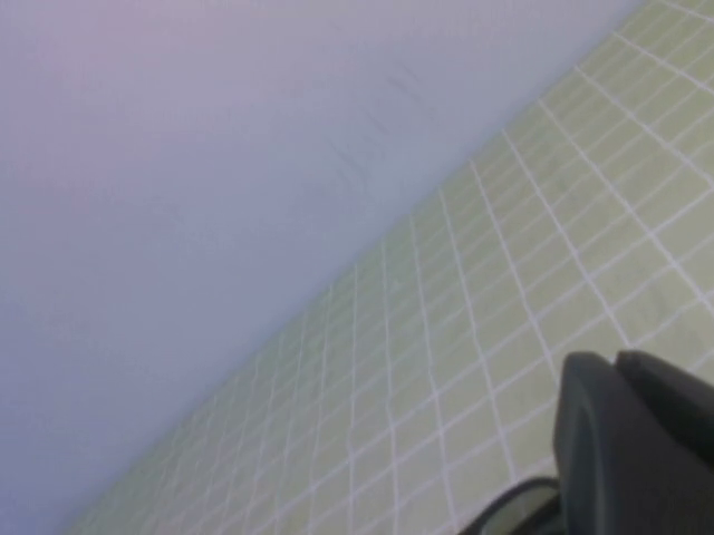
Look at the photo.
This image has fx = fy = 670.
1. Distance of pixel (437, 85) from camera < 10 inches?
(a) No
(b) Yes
(a) No
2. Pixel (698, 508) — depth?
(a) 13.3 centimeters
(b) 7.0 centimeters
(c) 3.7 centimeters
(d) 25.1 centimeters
(b) 7.0 centimeters
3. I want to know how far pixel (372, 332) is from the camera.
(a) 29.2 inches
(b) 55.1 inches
(a) 29.2 inches
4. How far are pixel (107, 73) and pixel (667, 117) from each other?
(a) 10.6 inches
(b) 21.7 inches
(b) 21.7 inches
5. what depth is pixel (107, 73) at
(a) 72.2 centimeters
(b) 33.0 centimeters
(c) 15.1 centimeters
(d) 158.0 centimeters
(a) 72.2 centimeters
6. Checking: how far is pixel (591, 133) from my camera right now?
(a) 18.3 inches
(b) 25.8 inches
(b) 25.8 inches
